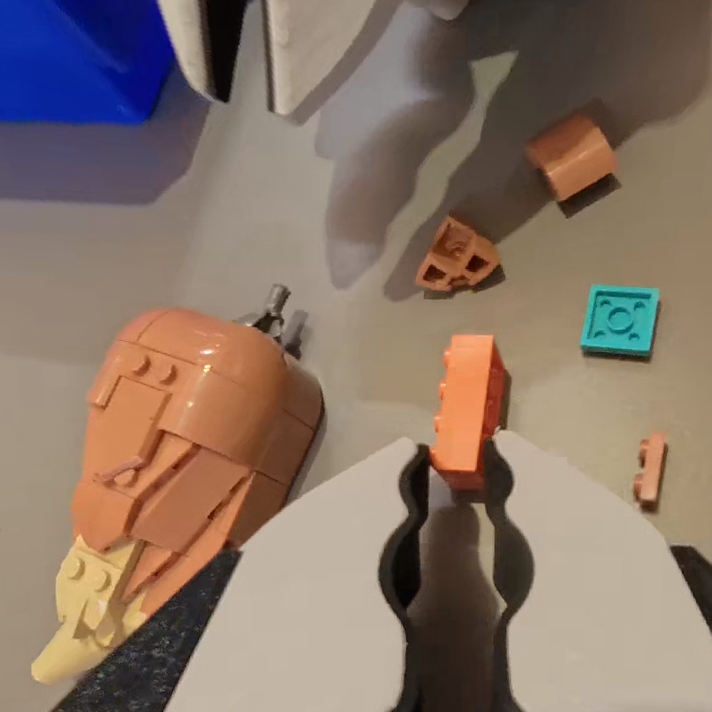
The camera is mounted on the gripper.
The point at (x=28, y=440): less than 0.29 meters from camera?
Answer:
yep
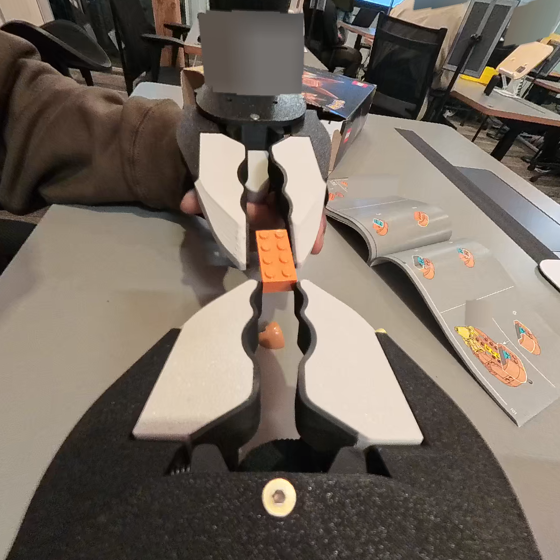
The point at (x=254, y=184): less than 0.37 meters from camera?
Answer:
yep
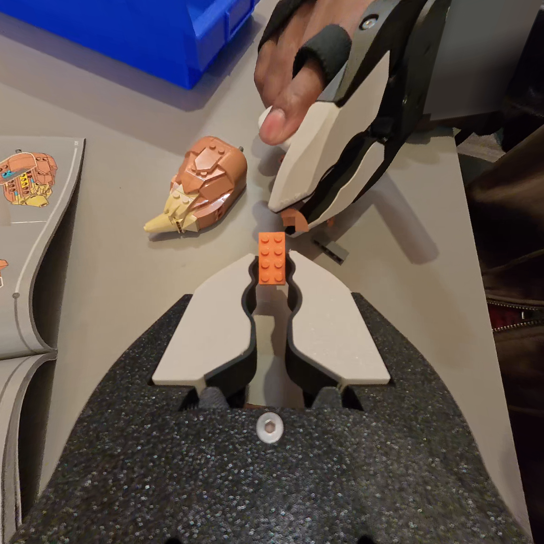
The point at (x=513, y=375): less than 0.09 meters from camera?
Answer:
nope
